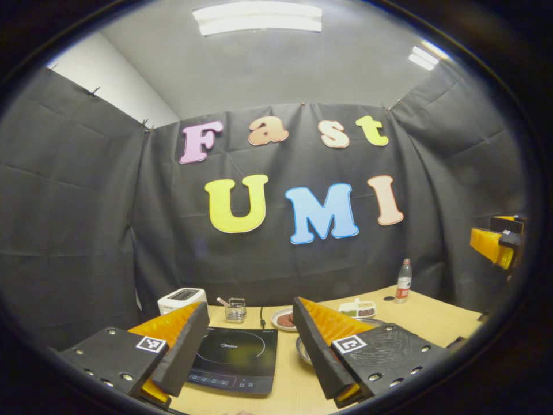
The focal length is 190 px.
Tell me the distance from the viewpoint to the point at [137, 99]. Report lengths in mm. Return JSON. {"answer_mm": 1339}
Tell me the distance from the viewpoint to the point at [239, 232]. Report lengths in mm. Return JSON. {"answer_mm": 940}
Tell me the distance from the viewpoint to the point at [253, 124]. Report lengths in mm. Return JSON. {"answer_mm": 1128}
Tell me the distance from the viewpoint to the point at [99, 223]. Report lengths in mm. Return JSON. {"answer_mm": 652}
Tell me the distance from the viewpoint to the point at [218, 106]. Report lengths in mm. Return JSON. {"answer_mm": 2303}
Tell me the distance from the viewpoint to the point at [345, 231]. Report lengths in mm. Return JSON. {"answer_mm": 954}
